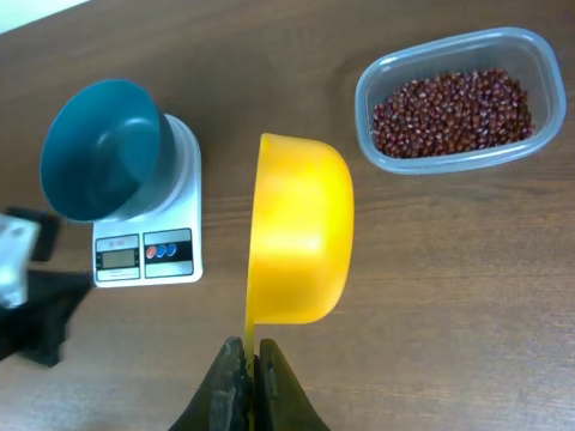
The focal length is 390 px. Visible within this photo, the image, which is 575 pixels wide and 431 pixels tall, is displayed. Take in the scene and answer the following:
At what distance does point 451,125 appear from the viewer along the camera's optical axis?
1.206 feet

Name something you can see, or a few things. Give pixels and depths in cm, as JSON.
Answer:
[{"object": "light tub", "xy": [552, 84], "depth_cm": 33.0}, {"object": "scoop", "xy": [301, 228], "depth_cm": 10.0}]

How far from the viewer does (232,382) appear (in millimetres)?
69

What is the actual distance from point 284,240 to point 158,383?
0.42 meters

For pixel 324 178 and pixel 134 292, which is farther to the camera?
pixel 134 292

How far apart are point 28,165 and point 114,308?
0.29 metres

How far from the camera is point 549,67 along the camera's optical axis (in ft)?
1.09

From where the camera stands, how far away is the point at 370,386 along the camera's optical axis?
380 millimetres

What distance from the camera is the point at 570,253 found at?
14.26 inches

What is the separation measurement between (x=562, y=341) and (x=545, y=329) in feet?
0.05

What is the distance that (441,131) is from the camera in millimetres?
369

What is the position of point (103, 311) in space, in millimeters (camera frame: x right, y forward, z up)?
(-237, 482, -124)

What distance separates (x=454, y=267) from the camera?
385 millimetres

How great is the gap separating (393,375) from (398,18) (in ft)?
1.29

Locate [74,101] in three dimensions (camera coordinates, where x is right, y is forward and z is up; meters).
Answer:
(-0.252, 0.439, 0.136)

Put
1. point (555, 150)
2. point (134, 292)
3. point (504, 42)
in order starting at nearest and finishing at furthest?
point (504, 42) → point (555, 150) → point (134, 292)

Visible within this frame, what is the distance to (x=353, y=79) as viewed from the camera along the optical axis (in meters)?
0.46

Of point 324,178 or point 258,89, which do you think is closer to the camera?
point 324,178
